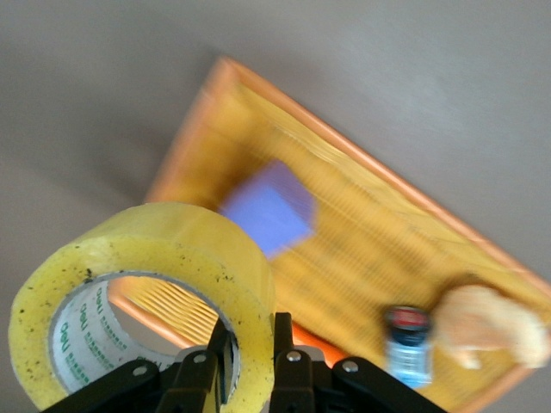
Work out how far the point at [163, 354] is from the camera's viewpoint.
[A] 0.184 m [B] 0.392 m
A
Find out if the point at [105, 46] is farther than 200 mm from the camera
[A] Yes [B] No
A
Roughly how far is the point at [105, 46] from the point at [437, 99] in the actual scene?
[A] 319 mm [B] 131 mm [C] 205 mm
A
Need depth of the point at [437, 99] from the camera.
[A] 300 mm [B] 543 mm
A
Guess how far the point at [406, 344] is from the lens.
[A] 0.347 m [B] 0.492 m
A
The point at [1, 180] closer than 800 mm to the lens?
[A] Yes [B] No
A
